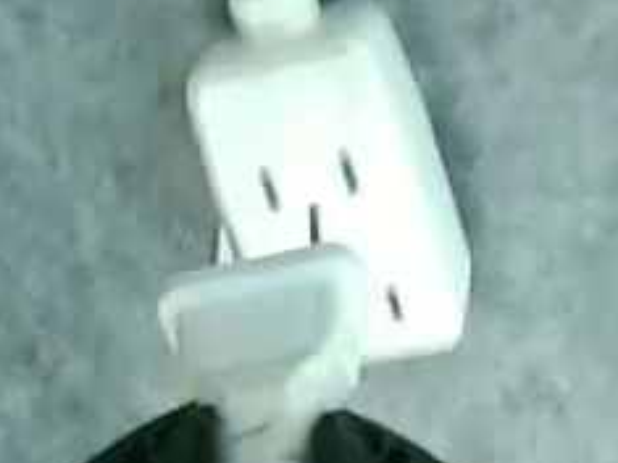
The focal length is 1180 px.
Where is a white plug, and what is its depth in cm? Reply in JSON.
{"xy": [316, 143], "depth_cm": 16.0}
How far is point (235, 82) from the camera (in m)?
0.160
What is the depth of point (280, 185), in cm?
16.4
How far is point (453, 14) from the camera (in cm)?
16.9
